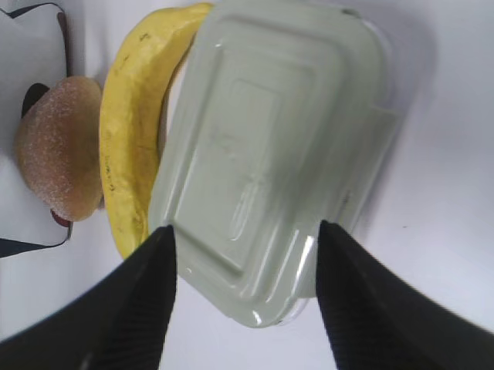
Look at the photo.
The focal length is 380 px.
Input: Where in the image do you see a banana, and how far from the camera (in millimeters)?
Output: (130,139), 269 mm
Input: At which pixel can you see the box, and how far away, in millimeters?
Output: (270,154), 164 mm
